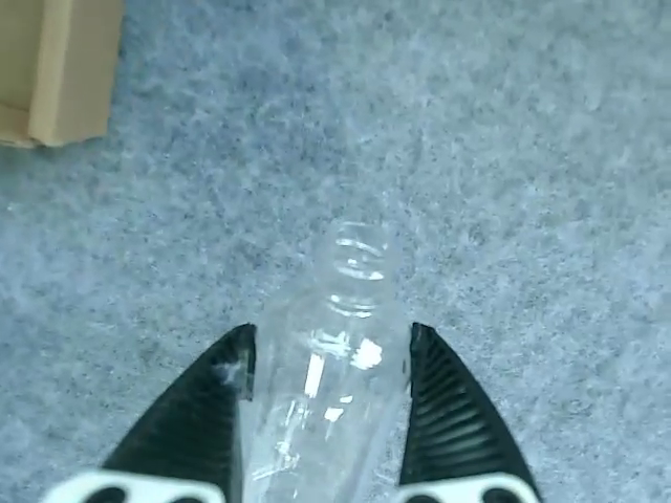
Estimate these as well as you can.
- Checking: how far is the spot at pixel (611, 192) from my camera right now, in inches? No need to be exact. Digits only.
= 7
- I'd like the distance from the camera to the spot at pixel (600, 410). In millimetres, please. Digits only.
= 207
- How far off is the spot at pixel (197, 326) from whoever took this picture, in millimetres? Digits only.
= 179
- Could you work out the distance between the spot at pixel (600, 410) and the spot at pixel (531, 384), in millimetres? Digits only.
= 36
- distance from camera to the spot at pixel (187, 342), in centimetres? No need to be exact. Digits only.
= 18
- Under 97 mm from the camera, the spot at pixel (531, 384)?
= no
